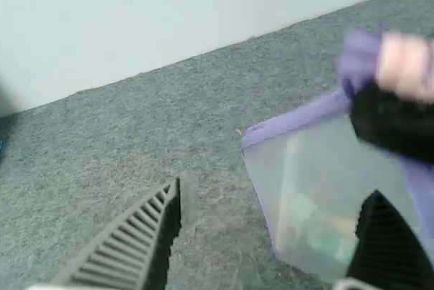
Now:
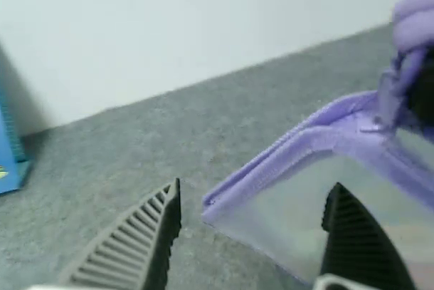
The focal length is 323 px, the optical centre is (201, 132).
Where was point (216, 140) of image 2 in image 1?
[192, 127]
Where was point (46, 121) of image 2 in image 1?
[13, 105]
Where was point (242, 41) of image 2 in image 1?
[218, 20]
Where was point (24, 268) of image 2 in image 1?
[0, 261]
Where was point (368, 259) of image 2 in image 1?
on the gripper
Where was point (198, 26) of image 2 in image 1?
[173, 4]
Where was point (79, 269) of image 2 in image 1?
on the gripper
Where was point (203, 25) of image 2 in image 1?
[178, 3]
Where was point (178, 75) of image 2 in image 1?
[152, 54]
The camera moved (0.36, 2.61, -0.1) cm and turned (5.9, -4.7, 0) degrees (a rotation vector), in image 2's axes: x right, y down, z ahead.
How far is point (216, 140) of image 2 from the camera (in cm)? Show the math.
In image 1: (192, 127)
Lens distortion: small
Without the rotation = (192, 127) rotated by (-5.9, 4.7, 0) degrees = (219, 160)
Shift in y = 160 - 140 = 20 px
Pixels from centre = 160 - 132 = 28 px
Depth = (focal length * move down - pixels from centre * move ahead) / shift = (323 * 2.61 - 28 * (-0.1)) / 20 = (843.03 - (-2.8)) / 20 = 845.83 / 20 = 42.3 cm
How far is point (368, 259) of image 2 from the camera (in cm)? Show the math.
In image 1: it moves with the camera, so can't triangulate
Estimated depth ≈ 9.3 cm
